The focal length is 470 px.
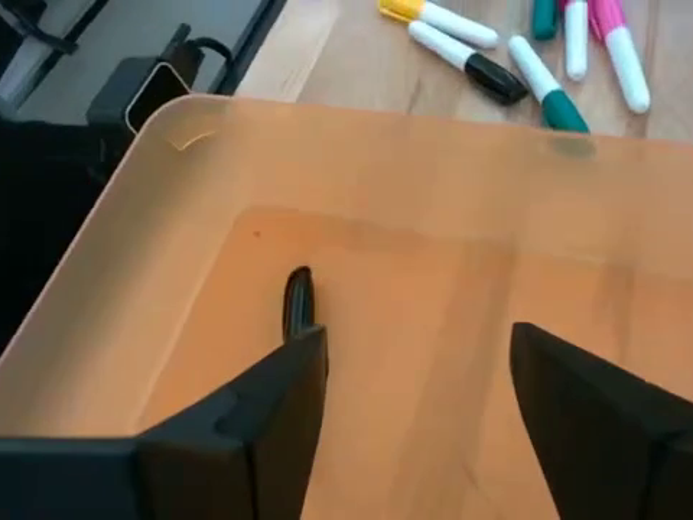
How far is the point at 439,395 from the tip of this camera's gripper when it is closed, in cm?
8.6

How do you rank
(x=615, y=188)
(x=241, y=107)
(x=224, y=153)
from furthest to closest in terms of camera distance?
(x=224, y=153) > (x=241, y=107) > (x=615, y=188)

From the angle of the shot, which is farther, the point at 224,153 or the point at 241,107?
the point at 224,153

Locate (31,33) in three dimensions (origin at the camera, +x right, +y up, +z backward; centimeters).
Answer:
(-124.5, 89.4, -189.5)

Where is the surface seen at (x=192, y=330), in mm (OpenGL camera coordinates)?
(-72, -33, -222)

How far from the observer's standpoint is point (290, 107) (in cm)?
18.2

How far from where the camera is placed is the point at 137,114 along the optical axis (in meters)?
0.23

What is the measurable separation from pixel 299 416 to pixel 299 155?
0.471 feet

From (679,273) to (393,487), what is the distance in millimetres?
143

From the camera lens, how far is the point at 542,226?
19.4 cm

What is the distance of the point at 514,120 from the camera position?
23.6cm

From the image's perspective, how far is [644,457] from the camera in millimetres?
59

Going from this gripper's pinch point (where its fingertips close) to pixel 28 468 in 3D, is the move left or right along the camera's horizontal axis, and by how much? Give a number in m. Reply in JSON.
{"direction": "left", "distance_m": 0.040}

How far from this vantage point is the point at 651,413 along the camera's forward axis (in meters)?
0.06

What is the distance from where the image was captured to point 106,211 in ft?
0.60

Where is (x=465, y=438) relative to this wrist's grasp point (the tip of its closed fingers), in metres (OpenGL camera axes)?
(0.029, -0.049, -0.067)

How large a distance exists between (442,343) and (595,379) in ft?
0.40

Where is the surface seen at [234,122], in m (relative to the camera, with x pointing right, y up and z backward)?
(-0.047, 0.058, -0.199)

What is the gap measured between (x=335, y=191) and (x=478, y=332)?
3.56 inches

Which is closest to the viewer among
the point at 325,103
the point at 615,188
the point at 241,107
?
the point at 615,188

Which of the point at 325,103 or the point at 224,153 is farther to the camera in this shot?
the point at 325,103

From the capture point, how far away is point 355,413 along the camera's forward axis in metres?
0.19

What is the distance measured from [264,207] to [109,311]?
0.291 ft

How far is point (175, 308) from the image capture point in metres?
0.22

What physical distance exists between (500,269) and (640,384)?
0.13 meters

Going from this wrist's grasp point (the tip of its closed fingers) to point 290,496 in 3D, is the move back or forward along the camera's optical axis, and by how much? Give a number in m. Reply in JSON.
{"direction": "back", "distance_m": 0.032}

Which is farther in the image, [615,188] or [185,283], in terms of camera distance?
[185,283]
